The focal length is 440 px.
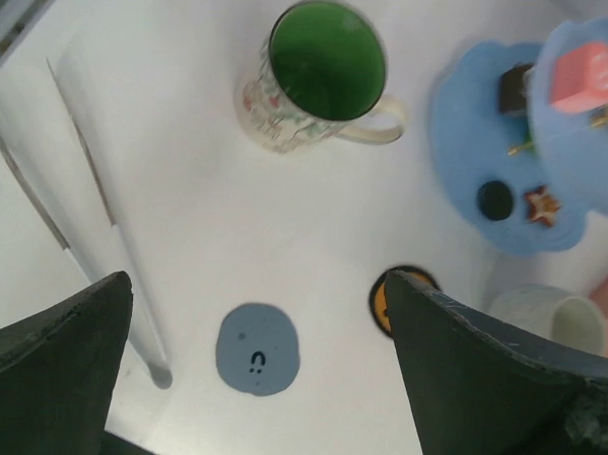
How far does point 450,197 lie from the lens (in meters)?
0.495

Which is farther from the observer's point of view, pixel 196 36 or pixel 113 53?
pixel 196 36

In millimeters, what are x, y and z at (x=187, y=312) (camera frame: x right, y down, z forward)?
(-107, 78, 390)

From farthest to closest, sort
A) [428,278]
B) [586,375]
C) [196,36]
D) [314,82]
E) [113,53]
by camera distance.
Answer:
[428,278] → [314,82] → [196,36] → [113,53] → [586,375]

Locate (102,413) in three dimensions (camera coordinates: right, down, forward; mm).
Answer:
(-56, 52, 116)

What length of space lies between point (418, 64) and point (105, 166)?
36.2cm

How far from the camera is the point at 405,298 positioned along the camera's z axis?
0.132 metres

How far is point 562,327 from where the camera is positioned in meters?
0.482

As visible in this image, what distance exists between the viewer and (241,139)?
0.423 metres

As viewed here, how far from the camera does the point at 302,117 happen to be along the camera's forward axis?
33.6 cm

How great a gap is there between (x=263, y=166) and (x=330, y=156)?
7.5 centimetres

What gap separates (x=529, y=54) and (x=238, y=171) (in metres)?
0.393

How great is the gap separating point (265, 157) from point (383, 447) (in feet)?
1.049

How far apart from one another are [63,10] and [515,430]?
45.0 centimetres

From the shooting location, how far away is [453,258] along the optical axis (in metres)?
0.507

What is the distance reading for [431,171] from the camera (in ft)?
1.660

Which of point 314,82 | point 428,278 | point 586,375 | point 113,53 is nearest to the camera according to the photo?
point 586,375

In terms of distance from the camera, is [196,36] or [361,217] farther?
[361,217]

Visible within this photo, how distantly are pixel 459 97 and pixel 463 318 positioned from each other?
473mm

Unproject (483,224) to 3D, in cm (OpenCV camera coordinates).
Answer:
(20.2, -0.3, 51.6)

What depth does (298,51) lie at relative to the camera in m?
0.408

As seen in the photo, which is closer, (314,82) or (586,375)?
(586,375)

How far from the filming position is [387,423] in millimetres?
458
